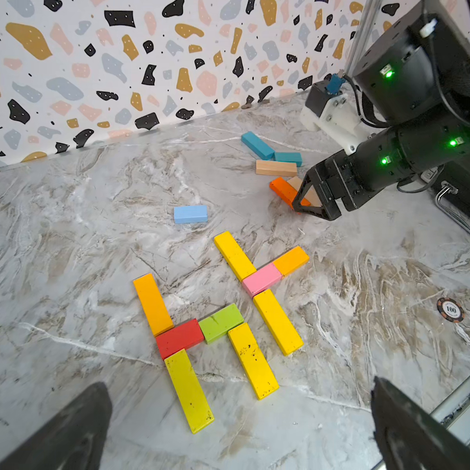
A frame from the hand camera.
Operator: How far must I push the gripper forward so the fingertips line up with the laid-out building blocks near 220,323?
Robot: 22.4 centimeters
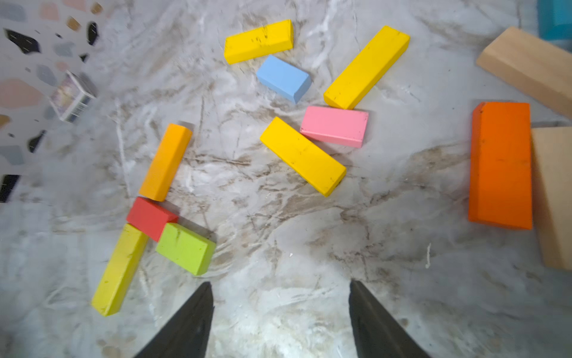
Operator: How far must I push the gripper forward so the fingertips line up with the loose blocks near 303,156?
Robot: 11.8 centimeters
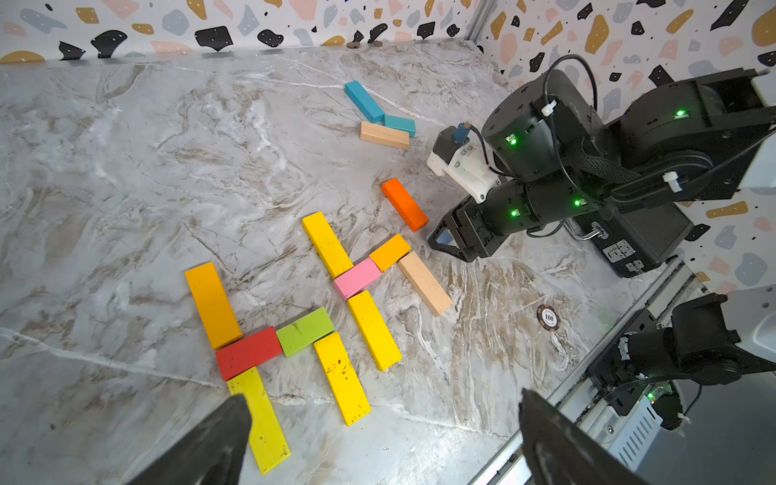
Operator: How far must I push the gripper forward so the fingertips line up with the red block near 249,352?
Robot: 15.1 centimeters
